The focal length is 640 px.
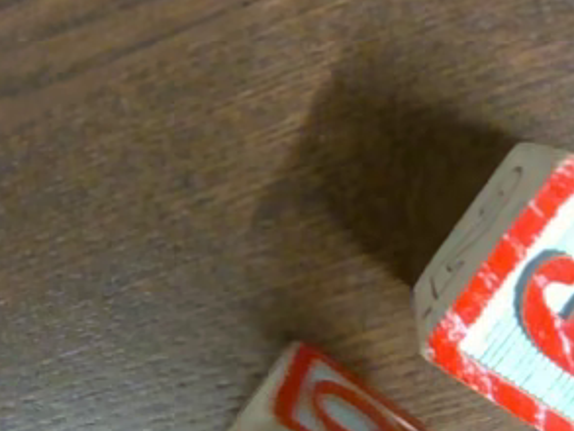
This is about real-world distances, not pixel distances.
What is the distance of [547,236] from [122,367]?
8.1 cm

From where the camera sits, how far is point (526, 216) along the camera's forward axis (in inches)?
2.83

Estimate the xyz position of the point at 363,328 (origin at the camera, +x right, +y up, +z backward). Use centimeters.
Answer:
(1.3, -2.0, -10.9)

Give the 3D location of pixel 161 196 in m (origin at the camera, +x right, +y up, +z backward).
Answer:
(-0.022, 0.003, -0.112)

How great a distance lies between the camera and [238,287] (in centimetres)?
11.2

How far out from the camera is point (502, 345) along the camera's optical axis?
0.074m

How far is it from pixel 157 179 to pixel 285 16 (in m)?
0.034

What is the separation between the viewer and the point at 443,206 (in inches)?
4.07

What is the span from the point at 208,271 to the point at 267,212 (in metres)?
0.015

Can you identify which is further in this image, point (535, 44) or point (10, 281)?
point (10, 281)

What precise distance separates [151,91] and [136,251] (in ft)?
0.092

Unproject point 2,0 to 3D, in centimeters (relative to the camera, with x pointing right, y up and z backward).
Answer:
(-4.8, 3.6, -11.1)

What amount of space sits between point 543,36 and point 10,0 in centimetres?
8.7

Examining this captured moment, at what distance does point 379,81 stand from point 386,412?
55 mm

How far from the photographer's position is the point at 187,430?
0.118 meters

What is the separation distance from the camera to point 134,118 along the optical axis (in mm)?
110

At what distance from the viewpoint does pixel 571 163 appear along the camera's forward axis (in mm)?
71

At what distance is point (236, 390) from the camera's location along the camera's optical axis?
0.115m

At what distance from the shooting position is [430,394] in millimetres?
109
